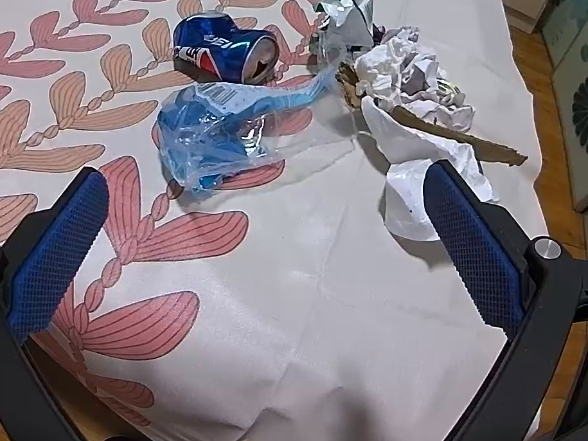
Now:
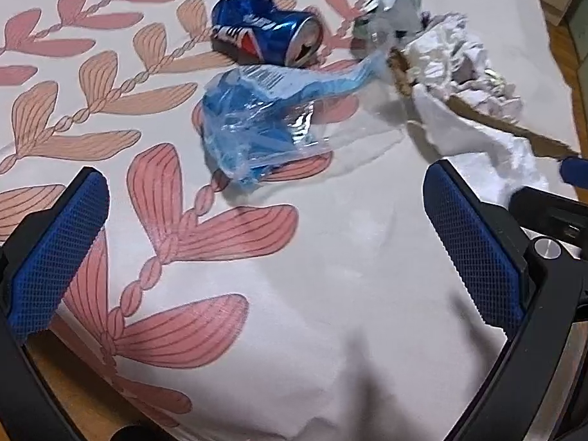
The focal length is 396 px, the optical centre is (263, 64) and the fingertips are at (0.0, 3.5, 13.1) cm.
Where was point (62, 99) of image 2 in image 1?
[33, 116]
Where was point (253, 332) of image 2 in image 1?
[206, 326]
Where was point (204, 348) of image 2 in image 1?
[159, 340]
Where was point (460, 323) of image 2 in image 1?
[416, 321]
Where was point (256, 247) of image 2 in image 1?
[208, 248]
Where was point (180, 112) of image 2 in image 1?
[142, 127]
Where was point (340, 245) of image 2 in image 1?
[290, 247]
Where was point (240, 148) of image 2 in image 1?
[191, 159]
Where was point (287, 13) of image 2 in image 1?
[246, 32]
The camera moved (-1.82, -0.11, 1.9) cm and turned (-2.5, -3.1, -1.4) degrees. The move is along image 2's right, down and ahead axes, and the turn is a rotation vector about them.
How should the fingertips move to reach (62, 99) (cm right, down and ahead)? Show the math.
Match in image 1: (33, 116)
Lens distortion: too large to triangulate
Estimated depth ≈ 26.2 cm
Right of the camera ≈ -14.8 cm
Down from the camera ≈ 2.5 cm
Offset = (right, down, depth) − fingertips = (-14.8, 2.5, 26.2) − (0.0, 3.5, 13.1) = (-14.8, -1.0, 13.1) cm
Between the fingers? no
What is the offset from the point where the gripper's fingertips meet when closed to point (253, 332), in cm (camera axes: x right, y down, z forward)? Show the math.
Match in image 1: (206, 326)
Lens distortion: noticeable, but triangulation still works here
With the camera's turn undone = (206, 326) rotated by (2.5, 3.1, 1.4) degrees = (223, 299)
Parallax in y = 299 − 332 = -33 px
Pixels from centre = 299 − 64 = 235 px
Depth = (focal length × move down − pixels from centre × move ahead) ÷ parallax = (396 × (-0.11) − 235 × 1.9) ÷ (-33) = (-43.56 − 446.5) ÷ (-33) = -490.06 ÷ (-33) = 14.9 cm
Right of the camera ≈ -0.5 cm
Down from the camera ≈ 12.1 cm
Offset = (right, down, depth) − fingertips = (-0.5, 12.1, 14.9) − (0.0, 3.5, 13.1) = (-0.5, 8.6, 1.8) cm
Between the fingers? no
